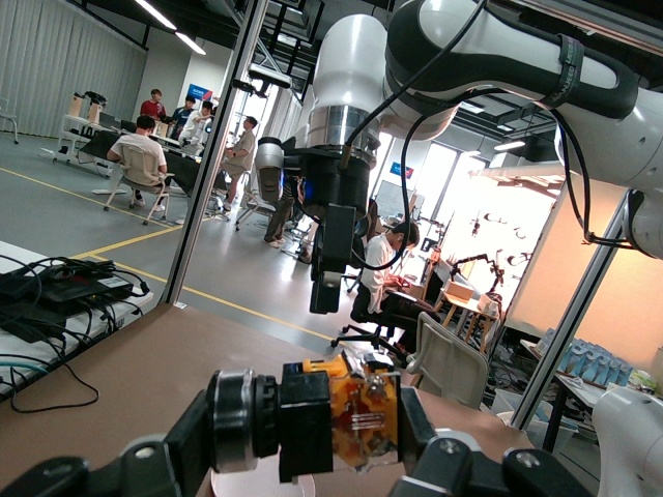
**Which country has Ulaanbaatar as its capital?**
Ulaanbaatar is the capital of Mongolia.

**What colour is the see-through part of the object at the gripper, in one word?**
Orange

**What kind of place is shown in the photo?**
It is an indoor robotics lab or workshop with people working in the background.

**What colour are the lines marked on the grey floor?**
The lines on the floor are yellow.

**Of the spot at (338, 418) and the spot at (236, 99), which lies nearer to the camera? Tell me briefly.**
It's the spot at (338, 418).

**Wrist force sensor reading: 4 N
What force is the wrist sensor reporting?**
4 N

